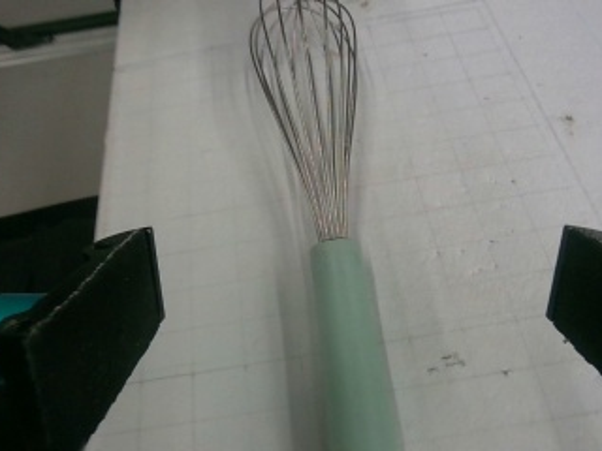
**Question:** How much further from the lens than the spot at (503, 312) is the spot at (38, 123) in cm?
**Answer:** around 99.9cm

**Question:** How much further from the lens than the spot at (501, 286) is the spot at (76, 155) in cm?
**Answer:** around 92.9cm

**Question:** How much further from the lens than the spot at (83, 357) is the spot at (356, 23) in cm?
**Answer:** around 20.1cm

**Question:** For this image, is the spot at (151, 108) less than 14cm away from the camera? Yes or no?
**Answer:** no

**Question:** So how far is the spot at (356, 23) from the spot at (76, 155) in cm?
**Answer:** around 106.1cm

